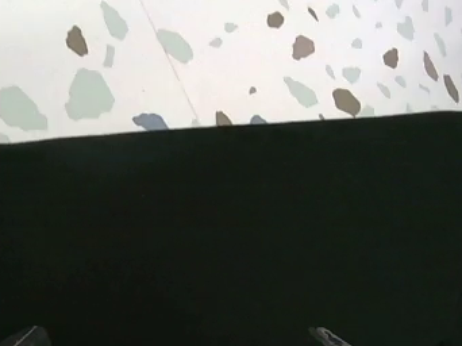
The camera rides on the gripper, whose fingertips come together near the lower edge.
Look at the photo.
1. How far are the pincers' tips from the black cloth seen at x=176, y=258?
2.4 inches
